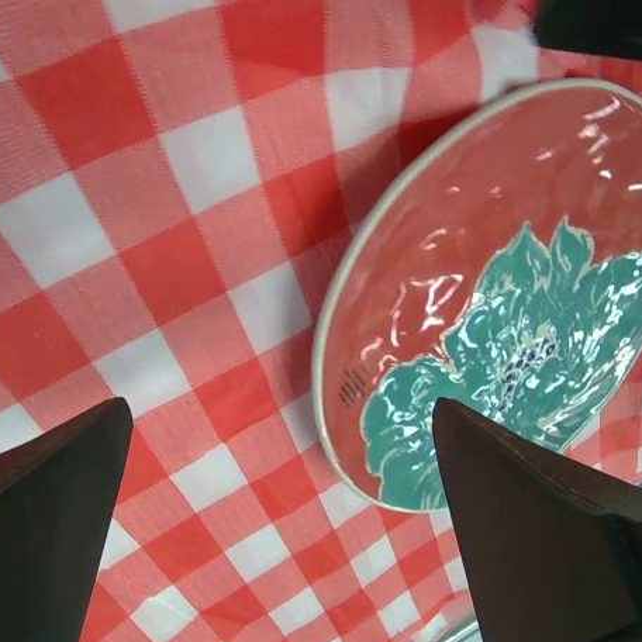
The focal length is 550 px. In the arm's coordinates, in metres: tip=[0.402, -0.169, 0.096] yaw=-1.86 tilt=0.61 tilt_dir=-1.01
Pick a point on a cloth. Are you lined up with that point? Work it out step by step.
Cloth: at (99, 197)
Spot straight below the gripper: (198, 314)
Offset right in the image ≈ -0.031 m
Offset up in the image ≈ 0.047 m
Image right, in the arm's axes = (cos(yaw), sin(yaw)) = (cos(-1.86), sin(-1.86)) = (-0.285, -0.958)
Image up, in the arm's axes = (-sin(yaw), cos(yaw)) = (0.958, -0.285)
Move = offset right · image right + offset up · image up = -0.031 · (-0.285, -0.958) + 0.047 · (0.958, -0.285) = (0.054, 0.016) m
Goal = tip + move = (0.402, -0.169) + (0.054, 0.016) = (0.456, -0.153) m
Distance to move = √(0.054² + 0.016²) = 0.056 m
Lined up (within 0.02 m)? 0.056 ≥ 0.02, so no
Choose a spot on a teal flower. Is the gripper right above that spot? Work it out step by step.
Teal flower: at (549, 337)
Spot straight below the gripper: (198, 314)
Offset right in the image ≈ 0.193 m
Offset up in the image ≈ -0.044 m
Image right, in the arm's axes = (cos(yaw), sin(yaw)) = (cos(-1.86), sin(-1.86)) = (-0.285, -0.958)
Image up, in the arm's axes = (-sin(yaw), cos(yaw)) = (0.958, -0.285)
Move = offset right · image right + offset up · image up = 0.193 · (-0.285, -0.958) + (-0.044) · (0.958, -0.285) = (-0.097, -0.172) m
Goal = tip + move = (0.402, -0.169) + (-0.097, -0.172) = (0.305, -0.341) m
Distance to move = √((-0.097)² + (-0.172)²) = 0.197 m
Lined up (within 0.02 m)? 0.197 ≥ 0.02, so no
